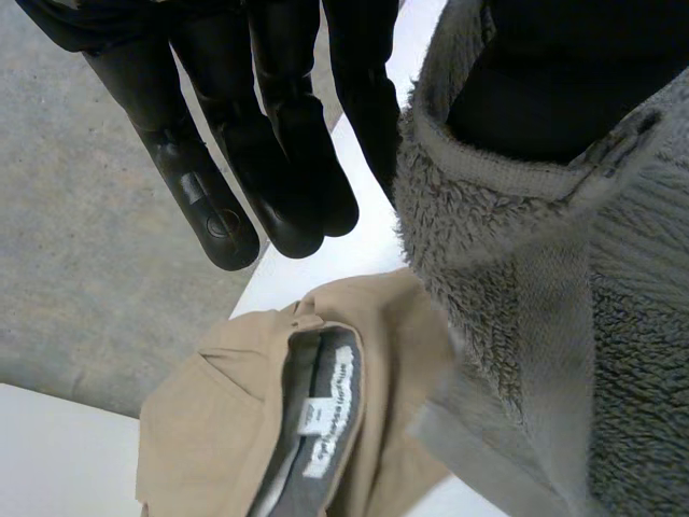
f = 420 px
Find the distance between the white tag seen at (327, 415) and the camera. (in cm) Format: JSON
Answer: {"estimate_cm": 22.3}
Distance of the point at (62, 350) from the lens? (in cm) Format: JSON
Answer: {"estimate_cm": 53.5}
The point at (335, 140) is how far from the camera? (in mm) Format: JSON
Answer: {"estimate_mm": 552}
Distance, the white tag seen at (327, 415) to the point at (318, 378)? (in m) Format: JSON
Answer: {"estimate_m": 0.025}
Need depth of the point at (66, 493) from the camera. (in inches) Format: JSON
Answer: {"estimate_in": 17.4}
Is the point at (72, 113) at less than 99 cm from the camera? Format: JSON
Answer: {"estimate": true}
